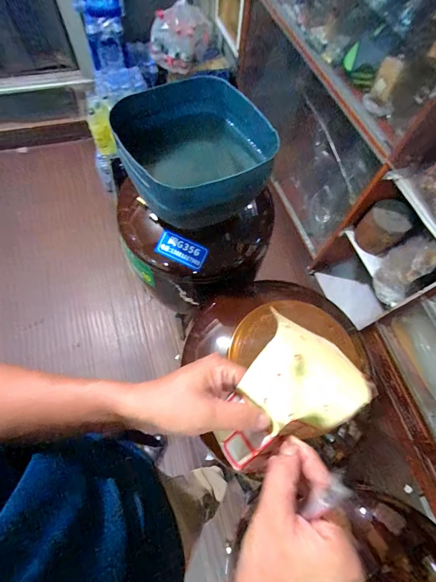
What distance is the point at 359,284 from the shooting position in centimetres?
160.9

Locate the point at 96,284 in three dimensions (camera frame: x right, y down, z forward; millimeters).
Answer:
(-725, -42, 1721)

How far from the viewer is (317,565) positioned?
7.47 inches

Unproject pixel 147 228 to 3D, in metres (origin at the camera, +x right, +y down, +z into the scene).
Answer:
(-0.233, -0.206, 0.948)

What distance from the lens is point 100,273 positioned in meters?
1.69

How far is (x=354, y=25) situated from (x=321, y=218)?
72.4cm

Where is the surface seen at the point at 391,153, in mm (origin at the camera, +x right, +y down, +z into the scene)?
(560, -442, 928)

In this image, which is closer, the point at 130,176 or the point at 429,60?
the point at 130,176

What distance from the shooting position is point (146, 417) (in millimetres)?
258

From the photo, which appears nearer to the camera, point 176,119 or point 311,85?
point 176,119

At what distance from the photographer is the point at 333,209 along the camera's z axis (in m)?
1.41

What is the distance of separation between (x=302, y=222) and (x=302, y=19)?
2.707 ft

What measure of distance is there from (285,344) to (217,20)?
220.7 cm

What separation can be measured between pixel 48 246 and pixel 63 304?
36.7 centimetres

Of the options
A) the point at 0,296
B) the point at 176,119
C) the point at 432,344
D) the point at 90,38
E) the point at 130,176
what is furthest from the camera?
the point at 0,296

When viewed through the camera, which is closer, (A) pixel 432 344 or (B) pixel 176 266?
(B) pixel 176 266

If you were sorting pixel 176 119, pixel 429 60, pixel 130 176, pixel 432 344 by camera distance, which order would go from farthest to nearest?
pixel 432 344, pixel 429 60, pixel 176 119, pixel 130 176

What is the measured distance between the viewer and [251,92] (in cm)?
173.3

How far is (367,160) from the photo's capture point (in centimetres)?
114.4

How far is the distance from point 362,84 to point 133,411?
4.176 ft

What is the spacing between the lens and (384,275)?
41.80 inches

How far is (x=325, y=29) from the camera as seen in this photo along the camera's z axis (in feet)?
3.47

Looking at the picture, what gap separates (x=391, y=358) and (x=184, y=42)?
1.90 metres
